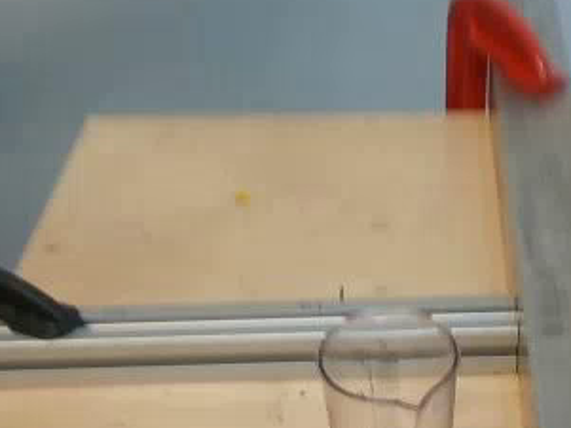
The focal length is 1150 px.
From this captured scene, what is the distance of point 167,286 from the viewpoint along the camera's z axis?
63.6 centimetres

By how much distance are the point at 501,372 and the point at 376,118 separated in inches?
10.59

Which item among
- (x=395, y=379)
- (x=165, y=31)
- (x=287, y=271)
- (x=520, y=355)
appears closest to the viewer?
(x=395, y=379)

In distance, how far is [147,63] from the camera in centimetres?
127.8

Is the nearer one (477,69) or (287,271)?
(287,271)

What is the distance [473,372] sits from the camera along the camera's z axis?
1.813ft

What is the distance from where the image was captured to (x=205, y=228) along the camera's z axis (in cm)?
68.2

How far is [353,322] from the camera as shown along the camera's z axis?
0.432 metres

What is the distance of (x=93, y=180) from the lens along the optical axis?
0.735 meters

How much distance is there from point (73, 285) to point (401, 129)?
9.59 inches

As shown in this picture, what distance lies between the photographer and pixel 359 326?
0.434 m

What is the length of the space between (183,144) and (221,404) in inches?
9.94

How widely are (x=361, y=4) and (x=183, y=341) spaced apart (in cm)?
73.0

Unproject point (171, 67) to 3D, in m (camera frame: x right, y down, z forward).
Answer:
(-0.120, -0.156, 1.278)

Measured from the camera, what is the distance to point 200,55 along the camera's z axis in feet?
4.162

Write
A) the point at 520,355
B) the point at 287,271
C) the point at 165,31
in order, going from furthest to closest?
the point at 165,31 > the point at 287,271 > the point at 520,355

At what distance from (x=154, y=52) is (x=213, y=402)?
30.22 inches

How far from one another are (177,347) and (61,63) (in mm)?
773

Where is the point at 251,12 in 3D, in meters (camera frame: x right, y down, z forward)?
(-0.034, -0.209, 1.239)

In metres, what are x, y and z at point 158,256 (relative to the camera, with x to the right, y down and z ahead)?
(-0.071, 0.024, 0.661)

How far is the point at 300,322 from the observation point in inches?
22.29

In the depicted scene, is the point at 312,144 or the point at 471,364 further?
the point at 312,144

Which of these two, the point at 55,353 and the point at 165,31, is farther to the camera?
the point at 165,31
